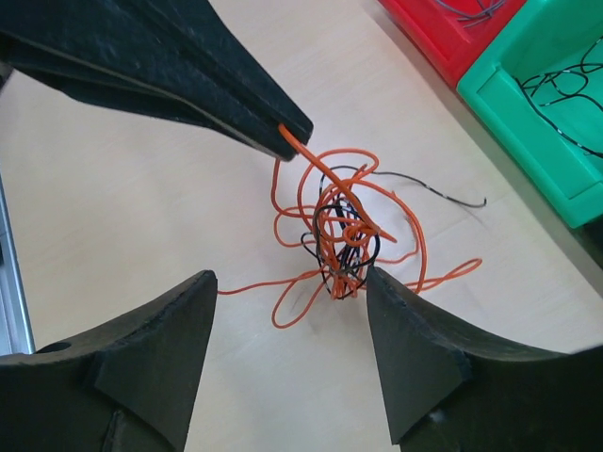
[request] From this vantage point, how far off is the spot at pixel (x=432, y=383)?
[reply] 2.9 inches.
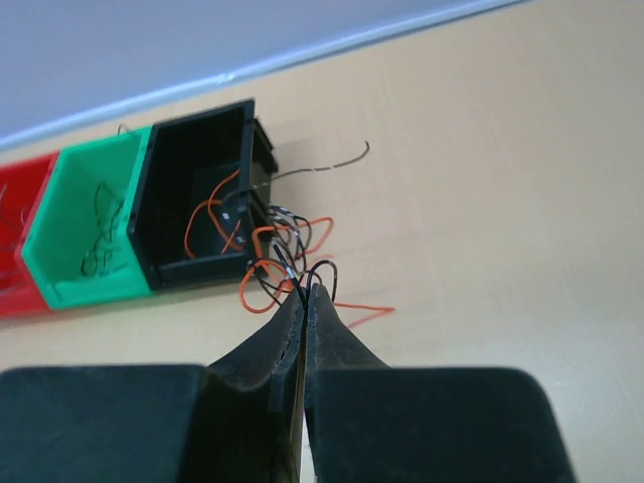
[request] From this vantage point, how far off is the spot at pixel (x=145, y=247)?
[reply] 14.6 inches.
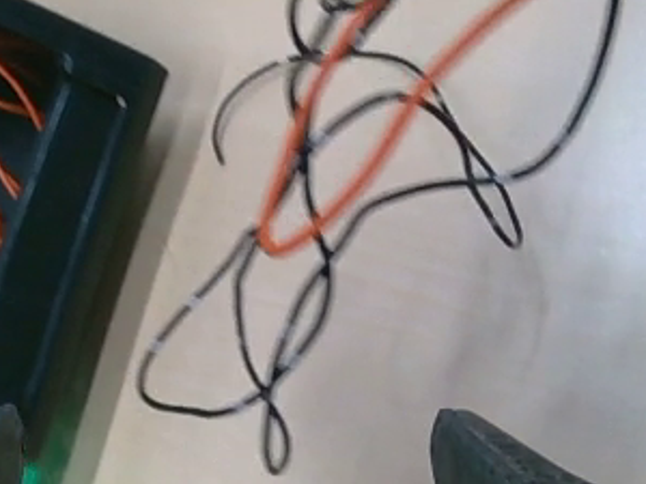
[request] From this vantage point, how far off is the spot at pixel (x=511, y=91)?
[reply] 9.0 inches.
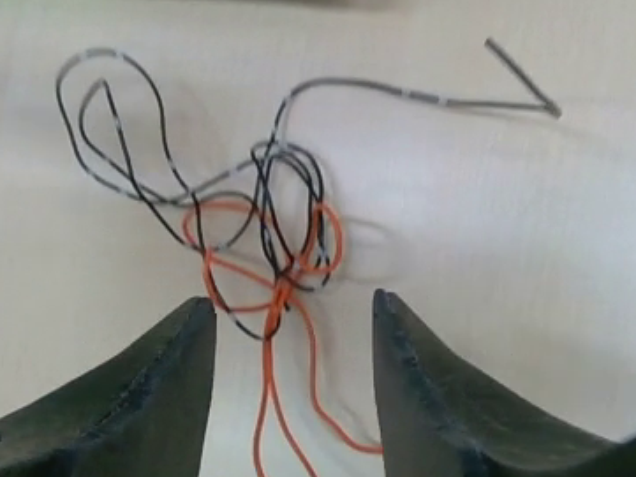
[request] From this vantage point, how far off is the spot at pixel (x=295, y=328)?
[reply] 10.0 inches.
